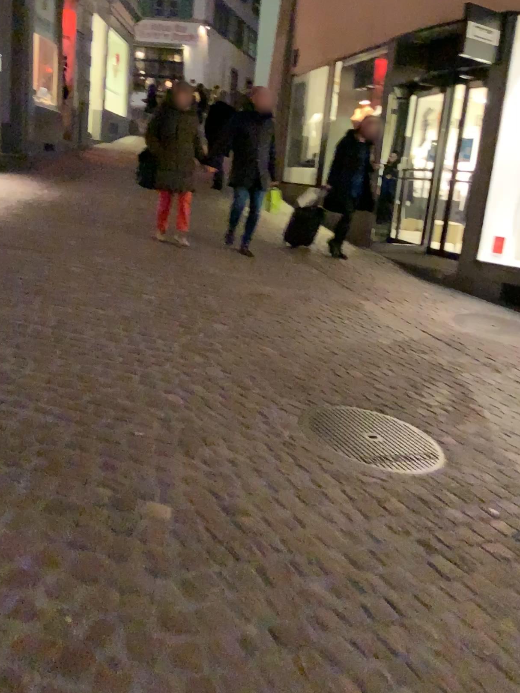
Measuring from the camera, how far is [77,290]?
4586 millimetres

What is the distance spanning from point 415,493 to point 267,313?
2.43 meters

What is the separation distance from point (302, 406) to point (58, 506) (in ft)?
5.08

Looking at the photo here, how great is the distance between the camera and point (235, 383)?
3534 millimetres

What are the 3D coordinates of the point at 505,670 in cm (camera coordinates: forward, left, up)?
(188, -68, -89)

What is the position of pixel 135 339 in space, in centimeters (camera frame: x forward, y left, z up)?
(388, 71, 4)

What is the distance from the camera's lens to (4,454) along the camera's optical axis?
240 cm

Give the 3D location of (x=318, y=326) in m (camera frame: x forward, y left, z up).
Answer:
(4.95, -0.43, 0.15)

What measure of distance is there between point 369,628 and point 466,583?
1.63ft

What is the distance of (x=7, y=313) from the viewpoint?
12.7 feet

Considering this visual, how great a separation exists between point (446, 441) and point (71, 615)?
2205mm

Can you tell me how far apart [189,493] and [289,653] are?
0.77 metres

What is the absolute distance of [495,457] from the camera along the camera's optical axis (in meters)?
3.34

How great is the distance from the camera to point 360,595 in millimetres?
2055

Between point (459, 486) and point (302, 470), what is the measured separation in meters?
0.72

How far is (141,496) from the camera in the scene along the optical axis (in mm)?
2310

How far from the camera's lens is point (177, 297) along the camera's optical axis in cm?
492

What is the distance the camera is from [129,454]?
2577 millimetres
